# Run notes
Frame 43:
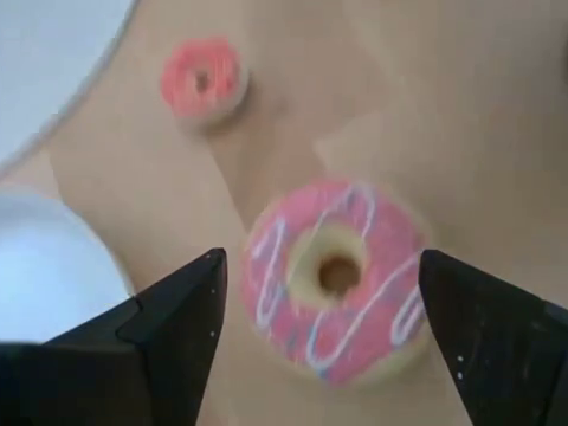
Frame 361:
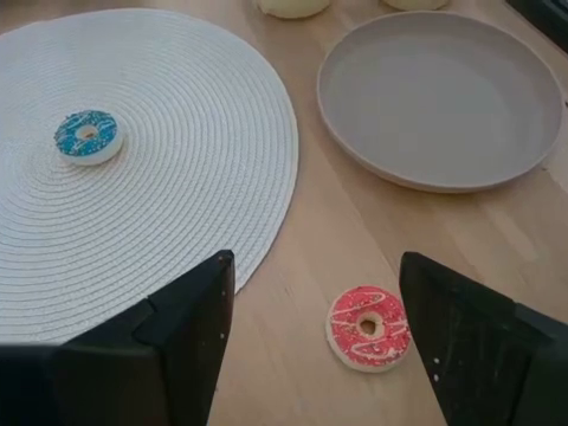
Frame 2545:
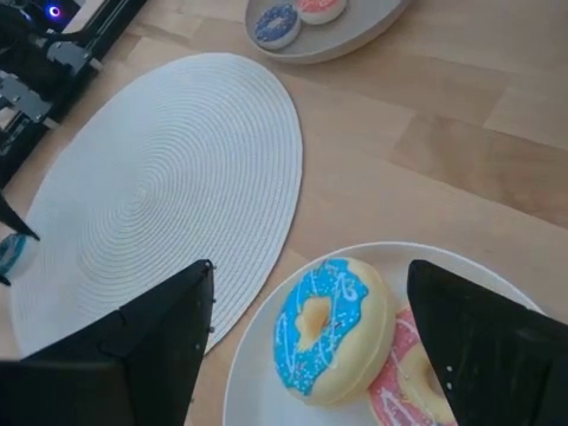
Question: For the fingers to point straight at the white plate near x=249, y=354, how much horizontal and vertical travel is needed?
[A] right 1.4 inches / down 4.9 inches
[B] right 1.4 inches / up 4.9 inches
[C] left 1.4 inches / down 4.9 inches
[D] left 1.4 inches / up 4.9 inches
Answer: [C]

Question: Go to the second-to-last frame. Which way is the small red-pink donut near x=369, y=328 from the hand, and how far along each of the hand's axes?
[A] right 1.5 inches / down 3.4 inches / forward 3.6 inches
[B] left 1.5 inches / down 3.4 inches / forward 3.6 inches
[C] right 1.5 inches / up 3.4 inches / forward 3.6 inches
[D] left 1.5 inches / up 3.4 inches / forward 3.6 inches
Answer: [A]

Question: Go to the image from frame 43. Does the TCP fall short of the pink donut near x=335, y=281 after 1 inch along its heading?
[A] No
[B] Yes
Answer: [B]

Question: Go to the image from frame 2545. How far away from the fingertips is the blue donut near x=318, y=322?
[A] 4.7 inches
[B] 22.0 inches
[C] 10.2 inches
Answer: [A]

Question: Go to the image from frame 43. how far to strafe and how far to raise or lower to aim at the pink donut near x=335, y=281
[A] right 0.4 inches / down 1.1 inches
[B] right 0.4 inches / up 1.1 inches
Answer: [A]

